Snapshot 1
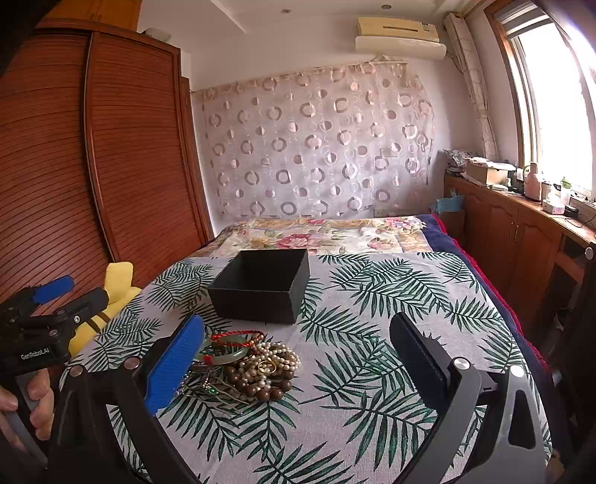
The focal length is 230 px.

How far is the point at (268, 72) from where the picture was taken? It's about 1.74 m away.
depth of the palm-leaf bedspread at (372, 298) It's about 0.34 m away.
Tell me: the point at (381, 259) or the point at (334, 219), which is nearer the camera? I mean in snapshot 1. The point at (381, 259) is closer to the camera.
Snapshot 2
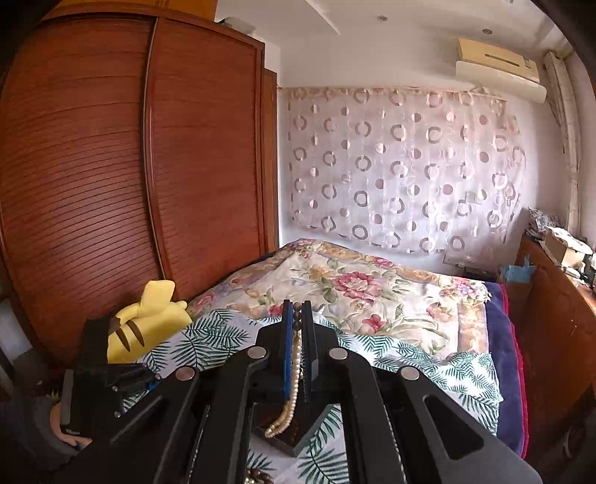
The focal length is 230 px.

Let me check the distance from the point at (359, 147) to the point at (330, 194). Straight line: 0.54 m.
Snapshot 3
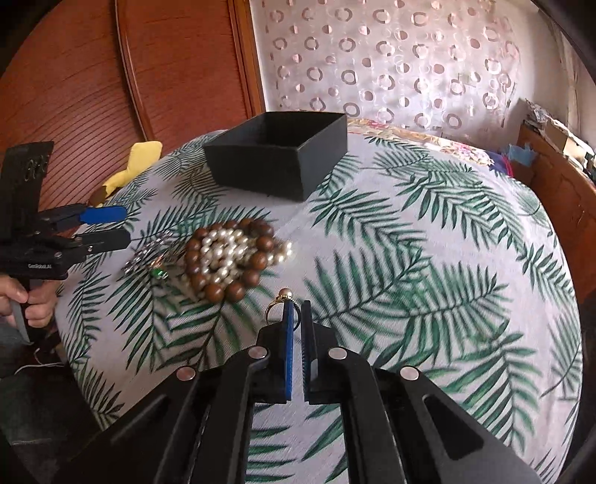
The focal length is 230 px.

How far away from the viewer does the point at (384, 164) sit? Depth: 0.26 m.
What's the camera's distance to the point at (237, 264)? I'd say 0.16 m.
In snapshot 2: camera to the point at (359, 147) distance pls It's roughly 1.85 m from the lens.
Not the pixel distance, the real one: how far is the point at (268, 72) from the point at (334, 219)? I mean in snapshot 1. I get 1.66 m.
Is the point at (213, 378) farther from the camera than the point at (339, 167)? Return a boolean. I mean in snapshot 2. False
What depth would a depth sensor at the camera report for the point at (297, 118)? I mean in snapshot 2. Somewhere near 2.02 m.
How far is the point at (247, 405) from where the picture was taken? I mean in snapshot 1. Somewhere near 0.20 m.
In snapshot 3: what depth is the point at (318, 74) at About 1.64 m from the camera.
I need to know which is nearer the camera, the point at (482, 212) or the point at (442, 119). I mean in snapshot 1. That's the point at (482, 212).
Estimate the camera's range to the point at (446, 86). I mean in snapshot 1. 1.44 m from the camera.
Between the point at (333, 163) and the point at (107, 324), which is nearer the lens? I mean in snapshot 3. The point at (107, 324), I think.
